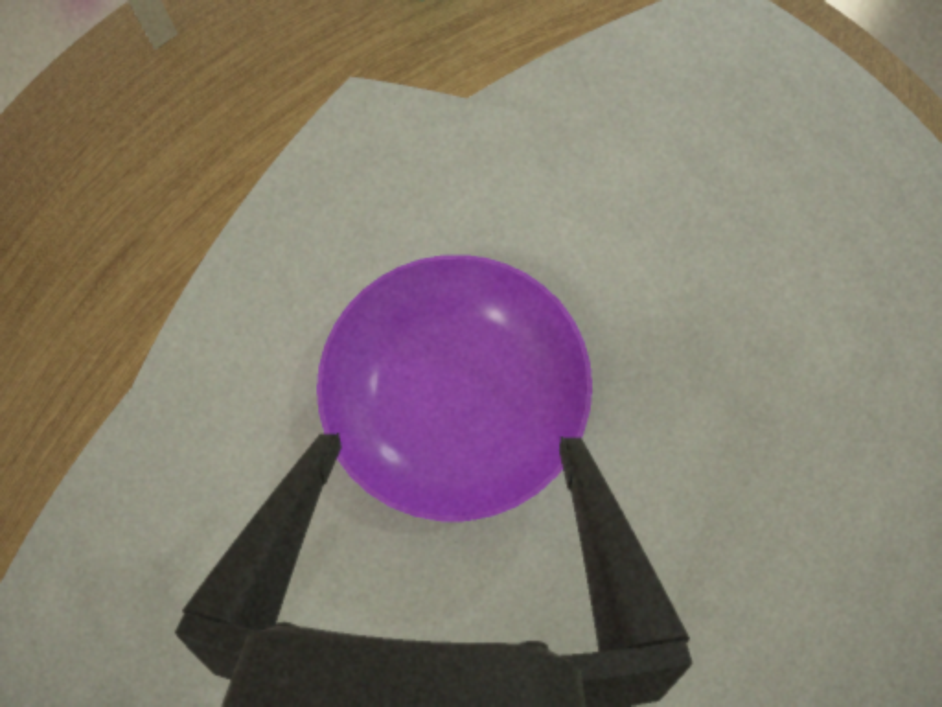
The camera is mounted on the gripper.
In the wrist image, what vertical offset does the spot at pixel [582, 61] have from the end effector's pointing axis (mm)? Up 190 mm.
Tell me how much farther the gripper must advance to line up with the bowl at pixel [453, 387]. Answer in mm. ~113 mm.
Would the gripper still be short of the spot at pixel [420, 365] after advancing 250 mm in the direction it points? Nope.
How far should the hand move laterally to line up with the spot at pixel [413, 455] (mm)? Left 27 mm.
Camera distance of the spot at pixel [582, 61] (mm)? ~359 mm.
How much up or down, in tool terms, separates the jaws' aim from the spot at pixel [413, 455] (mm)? Down 72 mm.
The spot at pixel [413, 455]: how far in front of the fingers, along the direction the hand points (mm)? ~83 mm.
